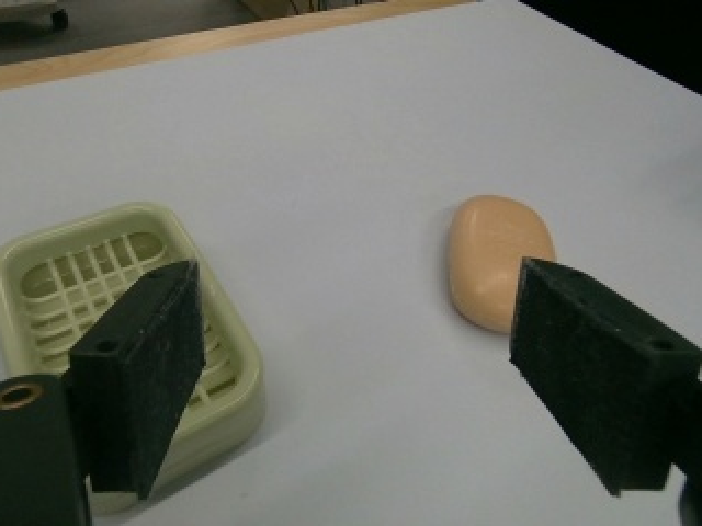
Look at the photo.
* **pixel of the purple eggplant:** Not in frame.
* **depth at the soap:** 9.9 inches.
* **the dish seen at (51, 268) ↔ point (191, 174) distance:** 4.3 inches.
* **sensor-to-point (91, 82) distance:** 13.3 inches.
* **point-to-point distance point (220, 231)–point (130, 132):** 4.4 inches.
